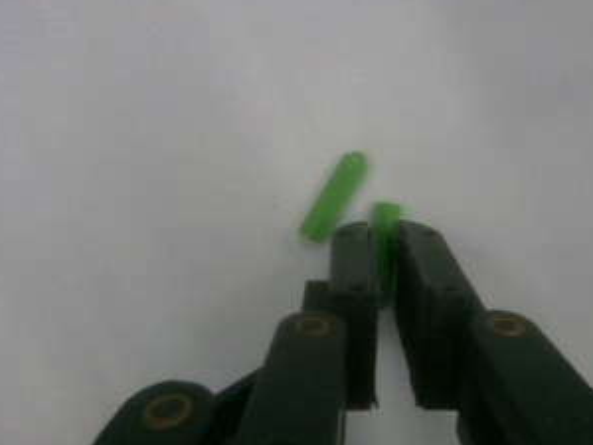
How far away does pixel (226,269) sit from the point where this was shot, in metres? about 0.114 m
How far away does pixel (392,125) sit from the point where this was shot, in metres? about 0.110 m
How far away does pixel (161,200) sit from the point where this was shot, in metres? about 0.117 m
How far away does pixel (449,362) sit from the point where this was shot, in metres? about 0.070 m
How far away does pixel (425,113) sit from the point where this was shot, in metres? about 0.109 m
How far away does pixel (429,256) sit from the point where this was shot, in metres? about 0.079 m
